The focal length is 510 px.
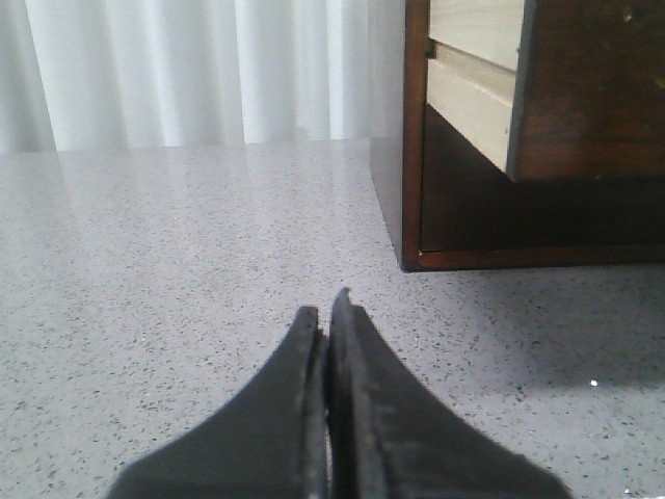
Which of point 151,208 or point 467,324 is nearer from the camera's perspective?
point 467,324

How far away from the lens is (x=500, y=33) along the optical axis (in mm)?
183

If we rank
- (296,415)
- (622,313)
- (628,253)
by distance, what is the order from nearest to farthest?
(296,415), (622,313), (628,253)

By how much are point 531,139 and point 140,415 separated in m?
0.20

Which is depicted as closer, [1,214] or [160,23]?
[1,214]

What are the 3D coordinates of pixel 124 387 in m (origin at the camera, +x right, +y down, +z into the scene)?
(-0.102, 0.078, 0.251)

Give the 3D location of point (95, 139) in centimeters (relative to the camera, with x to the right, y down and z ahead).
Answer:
(-34.0, -12.4, 73.3)

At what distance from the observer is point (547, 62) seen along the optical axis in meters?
0.16

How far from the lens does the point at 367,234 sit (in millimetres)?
414

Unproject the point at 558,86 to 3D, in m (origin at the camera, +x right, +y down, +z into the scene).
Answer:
(0.071, -0.044, 0.162)

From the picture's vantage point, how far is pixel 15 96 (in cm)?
71.9

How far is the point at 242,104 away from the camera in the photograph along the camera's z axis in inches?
28.28

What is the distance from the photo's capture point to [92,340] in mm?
291

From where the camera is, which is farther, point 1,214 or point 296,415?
point 1,214

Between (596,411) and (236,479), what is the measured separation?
218 mm

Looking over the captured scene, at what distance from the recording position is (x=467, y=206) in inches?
13.01

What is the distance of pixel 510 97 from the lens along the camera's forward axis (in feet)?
0.58

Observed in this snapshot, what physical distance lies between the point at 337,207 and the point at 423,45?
0.21 m

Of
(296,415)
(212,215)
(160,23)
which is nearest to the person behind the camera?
(296,415)

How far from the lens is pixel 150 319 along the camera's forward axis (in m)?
0.31

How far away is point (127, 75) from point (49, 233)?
12.91 inches

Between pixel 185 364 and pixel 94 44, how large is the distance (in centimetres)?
57.3

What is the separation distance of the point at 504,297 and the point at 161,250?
0.848ft
